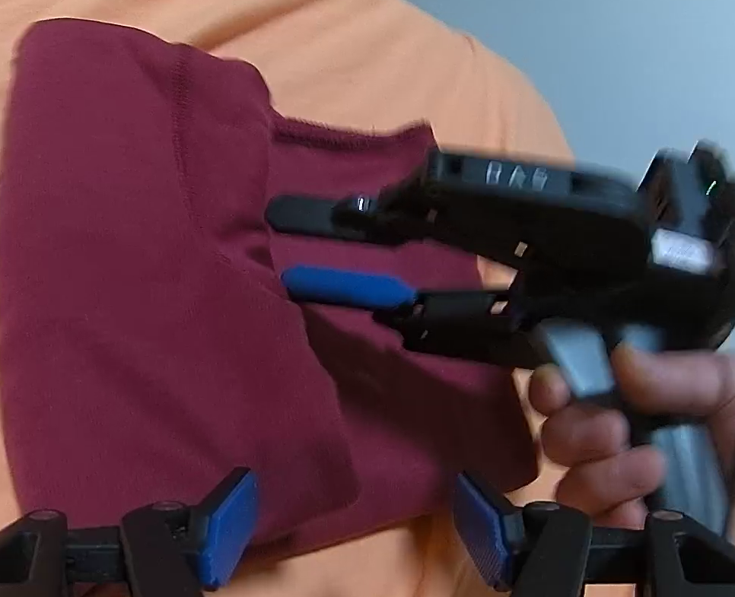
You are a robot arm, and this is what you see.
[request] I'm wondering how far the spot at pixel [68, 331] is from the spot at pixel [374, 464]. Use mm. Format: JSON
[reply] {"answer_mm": 143}
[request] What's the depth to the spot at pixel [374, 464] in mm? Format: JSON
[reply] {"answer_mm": 248}
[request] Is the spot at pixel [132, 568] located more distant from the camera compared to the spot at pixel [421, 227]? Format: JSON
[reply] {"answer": false}
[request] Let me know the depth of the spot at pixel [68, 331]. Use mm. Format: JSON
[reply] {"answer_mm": 181}
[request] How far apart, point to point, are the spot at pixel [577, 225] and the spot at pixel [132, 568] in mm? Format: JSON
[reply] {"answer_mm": 176}
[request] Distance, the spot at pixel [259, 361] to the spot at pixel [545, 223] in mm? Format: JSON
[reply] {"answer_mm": 121}
